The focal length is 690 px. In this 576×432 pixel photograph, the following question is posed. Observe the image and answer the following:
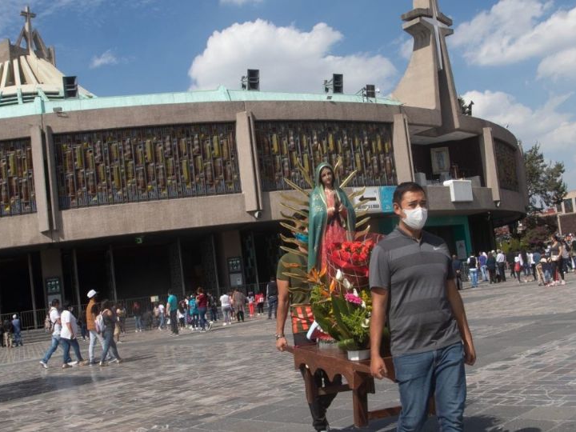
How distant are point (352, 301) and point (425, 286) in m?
0.90

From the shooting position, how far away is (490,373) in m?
8.06

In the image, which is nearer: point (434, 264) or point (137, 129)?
point (434, 264)

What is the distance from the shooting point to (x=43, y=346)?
27736mm

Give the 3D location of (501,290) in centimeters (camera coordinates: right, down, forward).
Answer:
(783, 275, 2599)

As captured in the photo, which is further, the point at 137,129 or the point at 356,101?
the point at 356,101

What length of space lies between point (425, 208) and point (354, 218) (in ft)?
6.88

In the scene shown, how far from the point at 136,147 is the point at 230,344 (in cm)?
1815

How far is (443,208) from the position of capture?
40.2 metres

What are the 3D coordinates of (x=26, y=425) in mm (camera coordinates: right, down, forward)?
(-3177, 2539, 8262)

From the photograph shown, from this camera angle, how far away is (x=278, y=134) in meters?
35.6

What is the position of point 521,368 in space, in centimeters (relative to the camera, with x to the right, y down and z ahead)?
(268, 175, 814)

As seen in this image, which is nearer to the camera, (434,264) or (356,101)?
(434,264)

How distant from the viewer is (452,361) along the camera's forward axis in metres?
4.02

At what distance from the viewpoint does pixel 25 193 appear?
32.2 m

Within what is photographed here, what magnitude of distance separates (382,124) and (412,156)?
4453 millimetres

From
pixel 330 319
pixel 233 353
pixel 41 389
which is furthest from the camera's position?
pixel 233 353

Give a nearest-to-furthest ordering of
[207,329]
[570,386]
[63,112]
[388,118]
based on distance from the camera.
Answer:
[570,386] < [207,329] < [63,112] < [388,118]

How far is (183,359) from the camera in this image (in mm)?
14721

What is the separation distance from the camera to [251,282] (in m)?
38.3

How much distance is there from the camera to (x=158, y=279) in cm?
4114

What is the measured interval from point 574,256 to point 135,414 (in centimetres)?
3020

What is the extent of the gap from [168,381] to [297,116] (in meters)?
26.0
